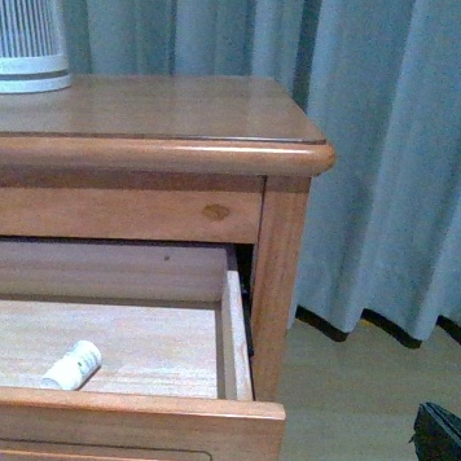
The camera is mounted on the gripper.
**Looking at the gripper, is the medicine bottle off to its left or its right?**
Left.

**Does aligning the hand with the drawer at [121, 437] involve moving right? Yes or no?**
No.

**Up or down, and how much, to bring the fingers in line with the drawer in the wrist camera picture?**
Down: 0.148 m.

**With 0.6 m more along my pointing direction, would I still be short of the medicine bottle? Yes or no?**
No.

